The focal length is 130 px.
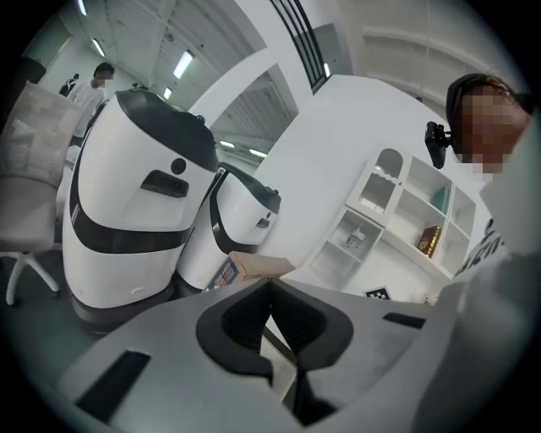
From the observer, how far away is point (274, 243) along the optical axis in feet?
3.938

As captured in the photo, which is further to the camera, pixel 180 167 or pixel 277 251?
pixel 277 251

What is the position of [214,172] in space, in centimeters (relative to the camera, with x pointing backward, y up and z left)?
(-52.8, 19.5, 25.3)

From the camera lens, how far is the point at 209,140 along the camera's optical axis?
40.5 cm

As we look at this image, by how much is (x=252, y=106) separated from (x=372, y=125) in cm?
234.8

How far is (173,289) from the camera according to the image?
2.135 feet

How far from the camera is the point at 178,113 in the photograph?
26.2cm

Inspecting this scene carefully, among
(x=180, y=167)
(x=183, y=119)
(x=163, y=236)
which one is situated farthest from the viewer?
(x=163, y=236)

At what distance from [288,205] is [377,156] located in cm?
85.9

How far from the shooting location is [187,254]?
28.43 inches

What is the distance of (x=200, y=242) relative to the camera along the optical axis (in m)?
0.715

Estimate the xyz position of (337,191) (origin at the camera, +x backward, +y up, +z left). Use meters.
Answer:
(-1.040, 0.213, -0.591)

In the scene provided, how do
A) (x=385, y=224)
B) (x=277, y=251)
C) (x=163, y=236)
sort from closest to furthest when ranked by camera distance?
(x=163, y=236)
(x=385, y=224)
(x=277, y=251)

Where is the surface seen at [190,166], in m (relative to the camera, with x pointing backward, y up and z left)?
(-0.382, 0.171, 0.277)

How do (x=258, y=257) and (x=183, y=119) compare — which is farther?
(x=258, y=257)

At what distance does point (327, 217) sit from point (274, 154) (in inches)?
40.73

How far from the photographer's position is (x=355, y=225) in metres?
0.894

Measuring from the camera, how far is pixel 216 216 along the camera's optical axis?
0.734 meters

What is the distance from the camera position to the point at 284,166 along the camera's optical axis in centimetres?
138.9

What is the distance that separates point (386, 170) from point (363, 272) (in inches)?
30.66

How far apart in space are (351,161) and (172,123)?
1.326 metres

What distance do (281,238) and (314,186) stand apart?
0.581 m

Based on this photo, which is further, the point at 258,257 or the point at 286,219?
the point at 286,219
